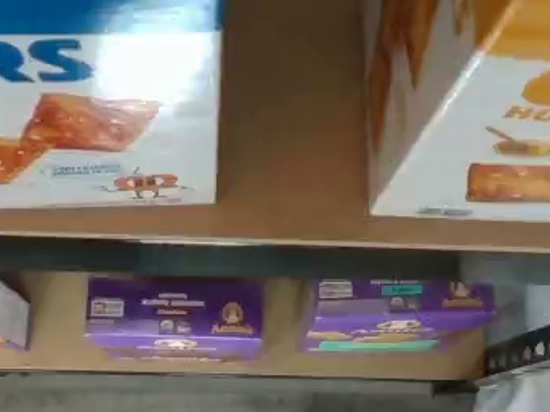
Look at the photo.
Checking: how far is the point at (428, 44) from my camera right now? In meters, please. 0.217 meters
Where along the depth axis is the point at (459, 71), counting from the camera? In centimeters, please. 19.0 centimeters
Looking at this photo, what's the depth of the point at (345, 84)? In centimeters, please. 31.6 centimeters
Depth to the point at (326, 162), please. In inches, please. 12.2 inches
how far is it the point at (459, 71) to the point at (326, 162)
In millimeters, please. 122 millimeters
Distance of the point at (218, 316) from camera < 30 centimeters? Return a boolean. false
